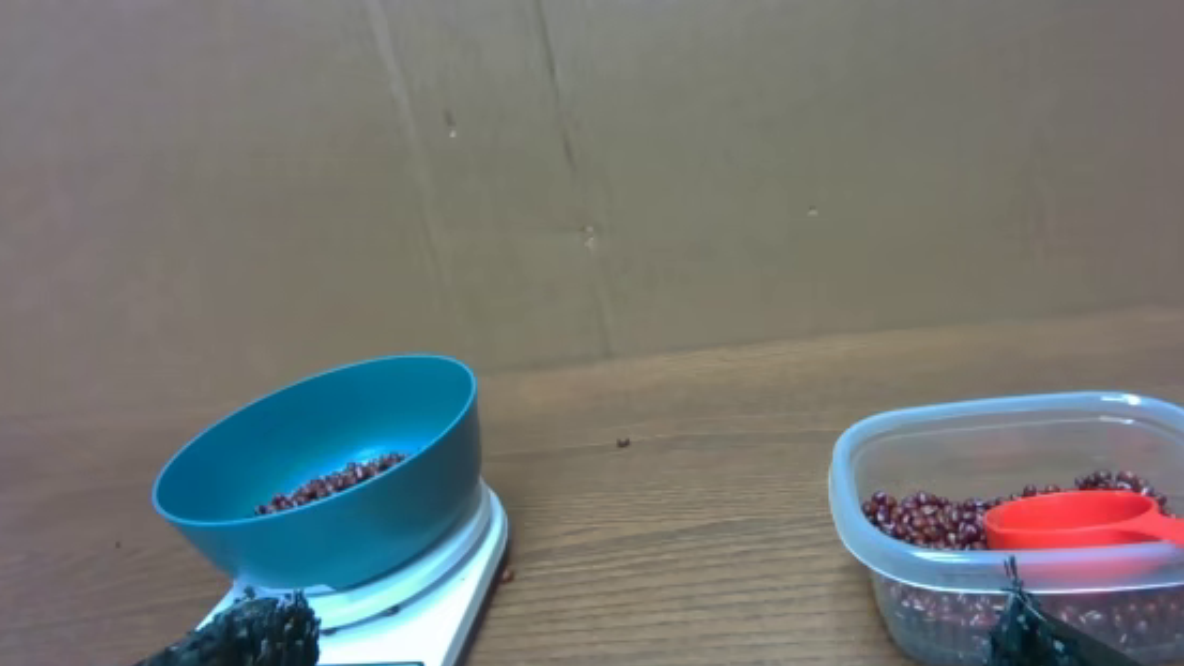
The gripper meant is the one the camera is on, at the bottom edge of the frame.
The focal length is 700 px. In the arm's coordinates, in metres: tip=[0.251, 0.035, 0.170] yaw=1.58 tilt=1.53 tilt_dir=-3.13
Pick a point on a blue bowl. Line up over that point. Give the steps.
Blue bowl: at (388, 405)
Going straight down, the gripper lands: below the picture
Gap right in the picture ≈ -0.196 m
Gap up in the picture ≈ 0.325 m
Picture right, in the arm's axes = (cos(yaw), sin(yaw)) = (cos(1.58), sin(1.58)) = (-0.009, 1.000)
Picture up, in the arm's axes = (-sin(yaw), cos(yaw)) = (-1.000, -0.009)
Move = gap right * picture right + gap up * picture up = -0.196 * (-0.009, 1.000) + 0.325 * (-1.000, -0.009) = (-0.323, -0.199) m
New position = tip + move = (0.251, 0.035) + (-0.323, -0.199) = (-0.072, -0.164) m
Distance to move = sqrt((-0.323)^2 + (-0.199)^2) = 0.379 m
Lined up to begin with (within 0.02 m)? 0.379 >= 0.02, so no
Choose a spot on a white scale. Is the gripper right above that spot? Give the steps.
White scale: at (397, 622)
Going straight down, the gripper lands: below the picture
Gap right in the picture ≈ -0.158 m
Gap up in the picture ≈ 0.183 m
Picture right, in the arm's axes = (cos(yaw), sin(yaw)) = (cos(1.58), sin(1.58)) = (-0.009, 1.000)
Picture up, in the arm's axes = (-sin(yaw), cos(yaw)) = (-1.000, -0.009)
Move = gap right * picture right + gap up * picture up = -0.158 * (-0.009, 1.000) + 0.183 * (-1.000, -0.009) = (-0.182, -0.160) m
New position = tip + move = (0.251, 0.035) + (-0.182, -0.160) = (0.069, -0.125) m
Distance to move = sqrt((-0.182)^2 + (-0.160)^2) = 0.242 m
Lined up (within 0.02 m)? 0.242 >= 0.02, so no
